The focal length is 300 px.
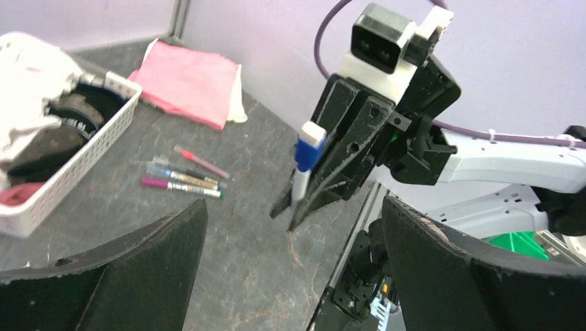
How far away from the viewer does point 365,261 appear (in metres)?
0.55

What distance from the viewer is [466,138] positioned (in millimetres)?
362

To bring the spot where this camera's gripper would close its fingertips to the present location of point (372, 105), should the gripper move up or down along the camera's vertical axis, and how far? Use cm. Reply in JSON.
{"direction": "up", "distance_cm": 6.7}

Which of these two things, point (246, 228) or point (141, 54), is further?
point (141, 54)

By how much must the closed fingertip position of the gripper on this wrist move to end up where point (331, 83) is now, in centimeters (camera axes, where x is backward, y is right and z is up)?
(-10.2, 3.0, 8.9)

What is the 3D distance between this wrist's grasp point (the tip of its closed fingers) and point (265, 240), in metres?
0.42

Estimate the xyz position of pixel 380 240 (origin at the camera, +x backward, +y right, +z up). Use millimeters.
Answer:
(-503, 139, -125)

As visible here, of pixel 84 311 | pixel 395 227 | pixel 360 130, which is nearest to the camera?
pixel 84 311

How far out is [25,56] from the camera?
456 millimetres

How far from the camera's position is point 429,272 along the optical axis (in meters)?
0.10

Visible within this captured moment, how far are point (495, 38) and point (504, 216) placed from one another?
14.29 inches

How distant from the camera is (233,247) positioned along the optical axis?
509 mm

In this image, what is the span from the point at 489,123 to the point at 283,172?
46.8cm

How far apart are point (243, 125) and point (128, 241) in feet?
2.15

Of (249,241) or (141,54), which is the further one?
(141,54)

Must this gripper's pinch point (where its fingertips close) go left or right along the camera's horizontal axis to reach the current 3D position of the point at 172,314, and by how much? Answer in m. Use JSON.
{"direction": "left", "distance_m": 0.043}

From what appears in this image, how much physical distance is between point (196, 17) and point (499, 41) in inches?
29.35

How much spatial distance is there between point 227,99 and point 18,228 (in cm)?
46.1

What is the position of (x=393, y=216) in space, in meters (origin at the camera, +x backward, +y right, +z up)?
(-0.129, 0.042, -0.022)

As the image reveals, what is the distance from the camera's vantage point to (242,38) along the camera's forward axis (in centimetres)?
80.4

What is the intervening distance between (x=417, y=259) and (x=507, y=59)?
0.65 meters

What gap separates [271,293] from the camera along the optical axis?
487 mm

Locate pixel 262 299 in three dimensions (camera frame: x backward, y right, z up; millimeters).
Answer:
(-473, -56, -212)

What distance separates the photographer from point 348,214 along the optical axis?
70.0 cm

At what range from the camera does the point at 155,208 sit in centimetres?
48.8

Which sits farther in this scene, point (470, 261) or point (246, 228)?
point (246, 228)

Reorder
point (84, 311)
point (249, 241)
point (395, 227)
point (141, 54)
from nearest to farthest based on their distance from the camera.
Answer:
1. point (84, 311)
2. point (395, 227)
3. point (249, 241)
4. point (141, 54)
